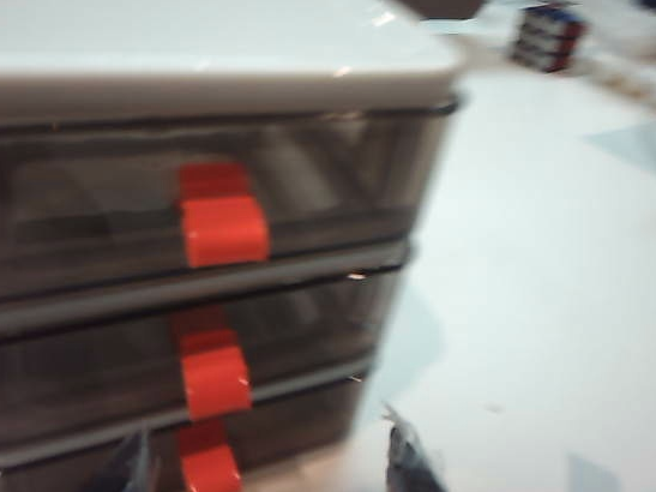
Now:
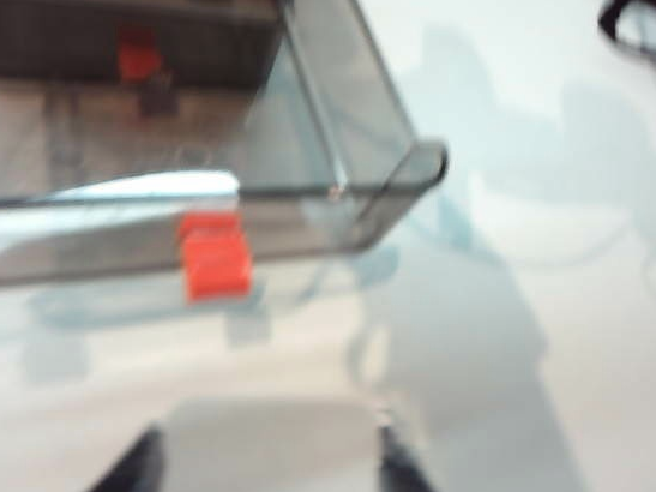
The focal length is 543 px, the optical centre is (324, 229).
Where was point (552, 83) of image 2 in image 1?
[614, 259]
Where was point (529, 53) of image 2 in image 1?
[576, 231]
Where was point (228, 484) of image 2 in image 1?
out of view
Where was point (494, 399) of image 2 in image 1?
out of view
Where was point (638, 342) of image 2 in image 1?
out of view
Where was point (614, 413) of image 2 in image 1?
out of view
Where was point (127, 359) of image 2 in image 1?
out of view
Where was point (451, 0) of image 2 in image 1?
[475, 197]
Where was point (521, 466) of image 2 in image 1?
out of view
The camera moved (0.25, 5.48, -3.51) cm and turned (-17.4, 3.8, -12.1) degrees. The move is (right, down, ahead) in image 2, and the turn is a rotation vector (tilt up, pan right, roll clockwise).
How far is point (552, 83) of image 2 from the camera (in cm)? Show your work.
Match in image 1: (614, 259)
Lens distortion: small
With the camera's turn undone = (614, 259) rotated by (17.4, -3.8, 12.1) degrees = (578, 151)
Parallax in y = 151 - 83 = 68 px
Pixels from centre = 151 - 229 = -78 px
Depth = (focal length * move down - pixels from centre * move ahead) / parallax = (543 * 5.48 - (-78) * (-3.51)) / 68 = (2975.64 - 273.78) / 68 = 2701.86 / 68 = 39.7 cm
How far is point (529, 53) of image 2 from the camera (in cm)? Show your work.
Match in image 1: (576, 231)
Lens distortion: small
With the camera's turn undone = (576, 231) rotated by (17.4, -3.8, 12.1) degrees = (552, 115)
Parallax in y = 115 - 53 = 62 px
Pixels from centre = 115 - 229 = -114 px
Depth = (focal length * move down - pixels from centre * move ahead) / parallax = (543 * 5.48 - (-114) * (-3.51)) / 62 = (2975.64 - 400.14) / 62 = 2575.5 / 62 = 41.5 cm
